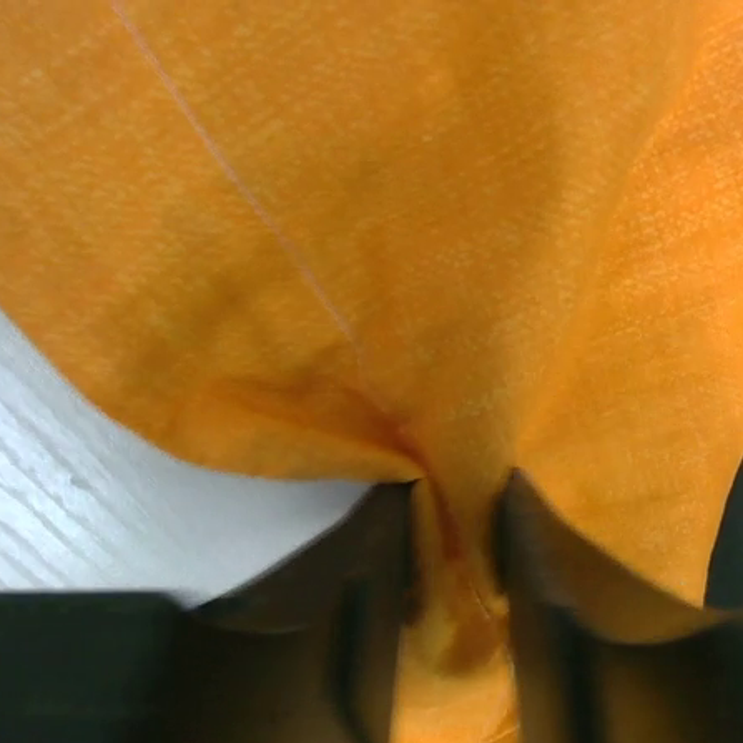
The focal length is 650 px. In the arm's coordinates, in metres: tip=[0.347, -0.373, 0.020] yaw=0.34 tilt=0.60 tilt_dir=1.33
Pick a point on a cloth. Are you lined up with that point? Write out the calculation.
Cloth: at (437, 241)
Spot straight below the gripper: (453, 483)
Offset right in the image: about -0.005 m
Offset up in the image: about 0.056 m
Image right, in the arm's axes = (cos(yaw), sin(yaw)) = (cos(0.34), sin(0.34)) = (0.943, 0.333)
Image up, in the arm's axes = (-sin(yaw), cos(yaw)) = (-0.333, 0.943)
Move = offset right * image right + offset up * image up = -0.005 * (0.943, 0.333) + 0.056 * (-0.333, 0.943) = (-0.023, 0.051) m
Goal = tip + move = (0.347, -0.373) + (-0.023, 0.051) = (0.324, -0.322) m
Length of the move = sqrt((-0.023)^2 + 0.051^2) = 0.056 m
Lined up (within 0.02 m)? 0.056 >= 0.02, so no
